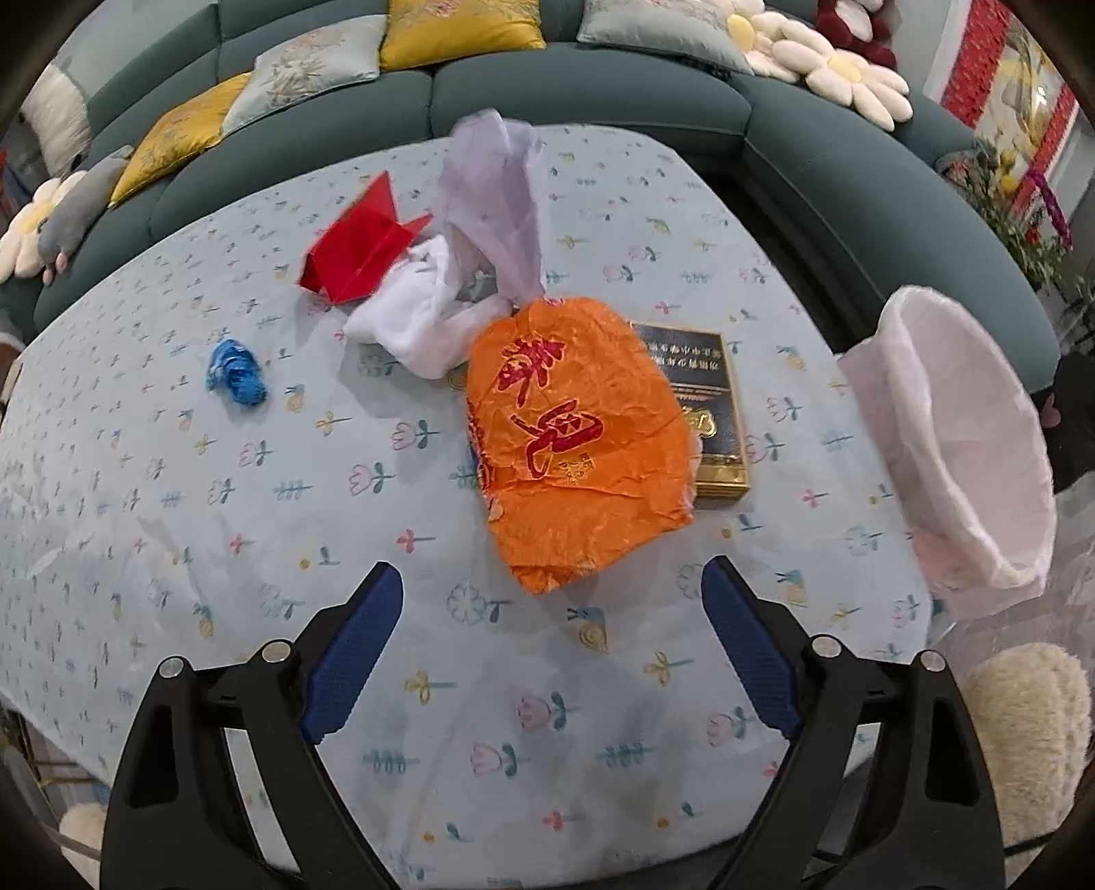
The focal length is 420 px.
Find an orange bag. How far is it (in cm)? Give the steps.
Location: (587, 449)
Opposite edges: (480, 480), (668, 384)
Apparent size = √((668 − 480)² + (480 − 384)²) = 211 px
Physical size ≈ 8.8 cm
Depth = focal length × physical size ÷ apparent size = 420 × 8.8 ÷ 211 = 17.5 cm
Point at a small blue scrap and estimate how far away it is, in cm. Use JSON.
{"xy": [233, 369], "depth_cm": 19.4}
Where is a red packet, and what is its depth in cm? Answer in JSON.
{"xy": [348, 263], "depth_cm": 23.6}
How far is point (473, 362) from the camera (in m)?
0.194
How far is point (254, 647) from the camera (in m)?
0.146
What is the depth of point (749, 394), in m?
0.209
